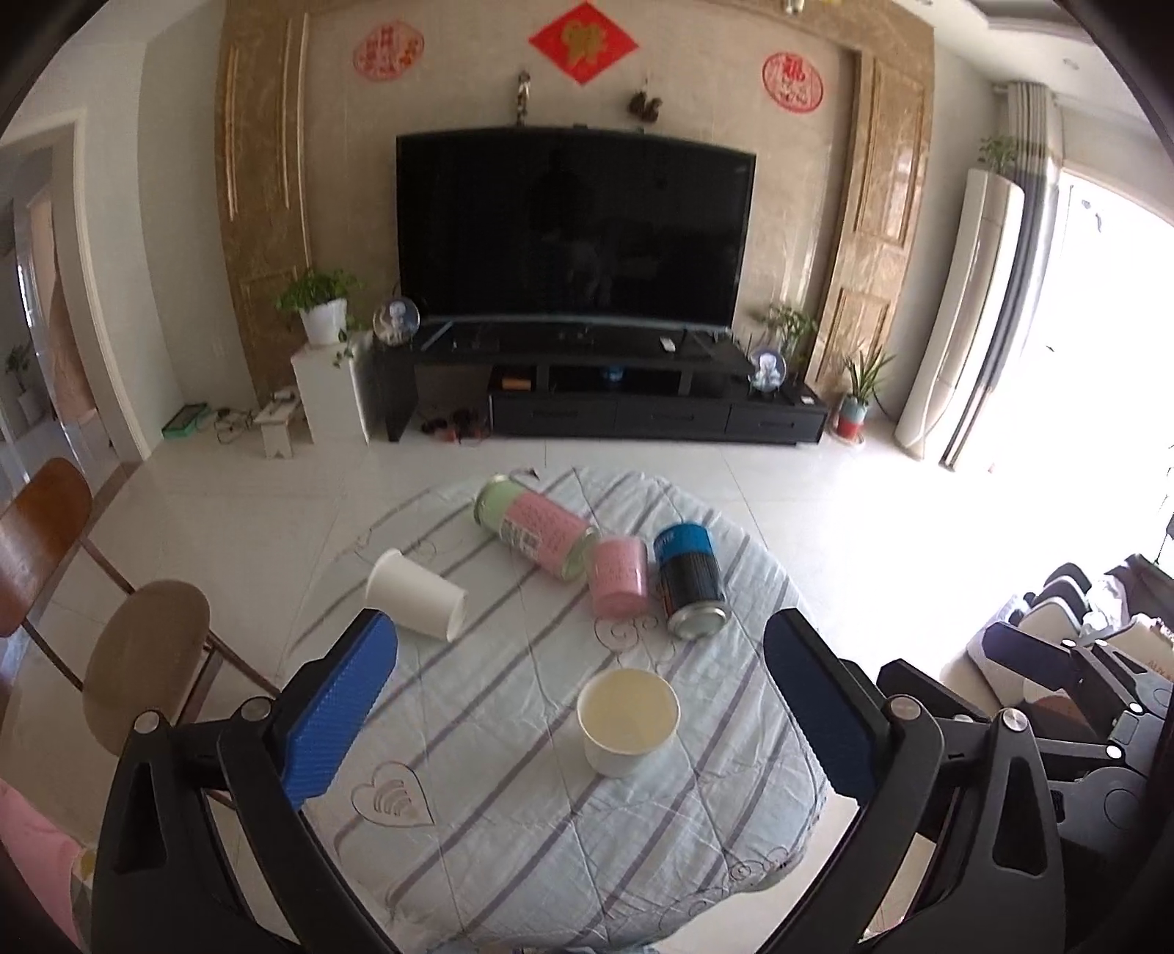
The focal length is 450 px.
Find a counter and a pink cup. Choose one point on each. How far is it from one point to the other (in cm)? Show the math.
Counter: pixel (734, 823), depth ≈ 27.8 cm
Pink cup: pixel (620, 574), depth ≈ 42.8 cm
Difference across the image ≈ 21.1 cm
Depth difference = 42.8 − 27.8 = 15.0 cm
Distance = √(difference across the image² + depth difference²) = √(21.1² + 15.0²) = 25.9 cm
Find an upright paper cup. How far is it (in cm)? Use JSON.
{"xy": [627, 721], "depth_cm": 28.3}
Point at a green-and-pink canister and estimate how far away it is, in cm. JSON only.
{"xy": [536, 525], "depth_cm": 46.6}
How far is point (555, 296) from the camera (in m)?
1.77
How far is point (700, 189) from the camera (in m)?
1.47
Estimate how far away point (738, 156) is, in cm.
136.2
